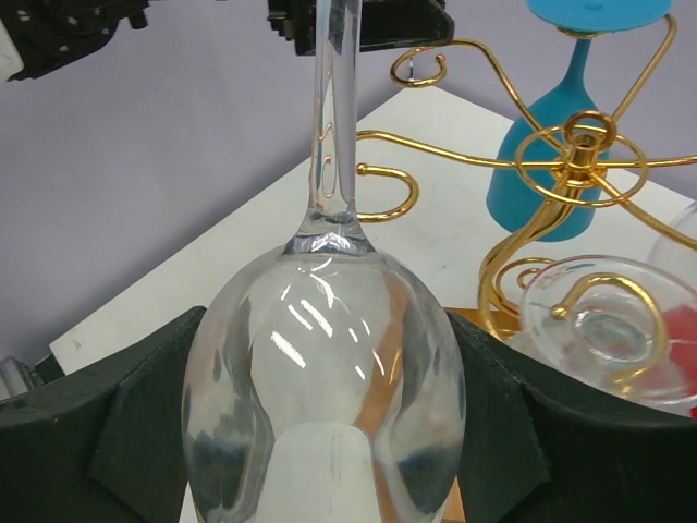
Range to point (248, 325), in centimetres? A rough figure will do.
9 cm
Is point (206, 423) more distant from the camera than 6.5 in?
no
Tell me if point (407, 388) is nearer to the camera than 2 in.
no
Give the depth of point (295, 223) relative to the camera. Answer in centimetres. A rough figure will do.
65 cm
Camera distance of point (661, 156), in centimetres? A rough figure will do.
61 cm
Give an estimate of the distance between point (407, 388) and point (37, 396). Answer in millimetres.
66 mm
